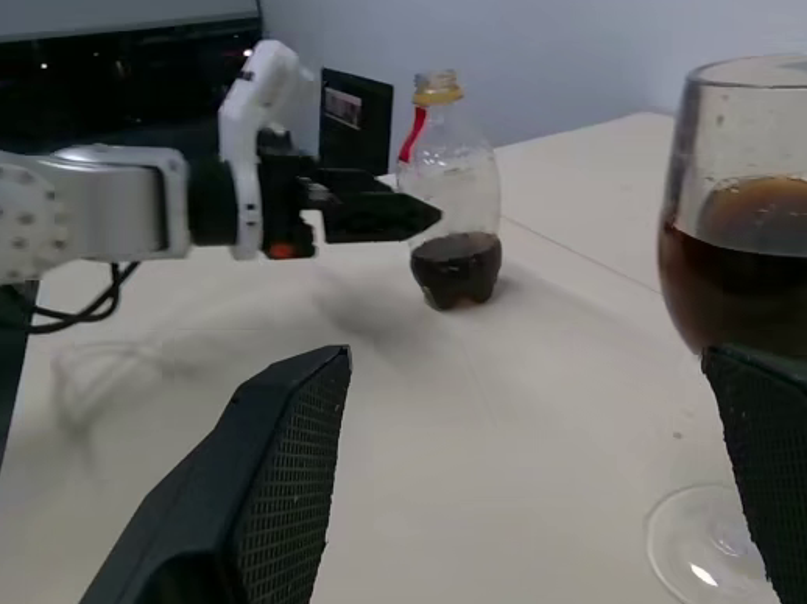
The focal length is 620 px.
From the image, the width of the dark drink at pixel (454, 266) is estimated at 61 mm.
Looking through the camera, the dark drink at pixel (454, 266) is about 414 mm away.
